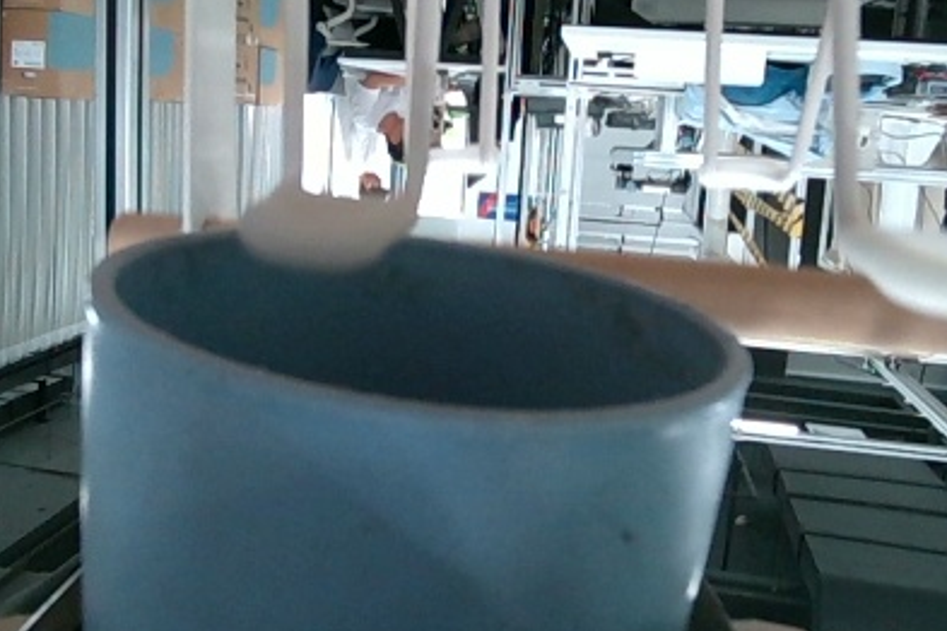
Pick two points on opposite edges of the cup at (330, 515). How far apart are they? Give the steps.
True size ≈ 6.5 cm
Endpoints: (83, 515), (714, 515)
Size in pixels = 714 - 83 = 631 px
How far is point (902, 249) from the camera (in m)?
0.11
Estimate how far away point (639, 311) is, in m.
0.13
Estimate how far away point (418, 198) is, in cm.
12.9
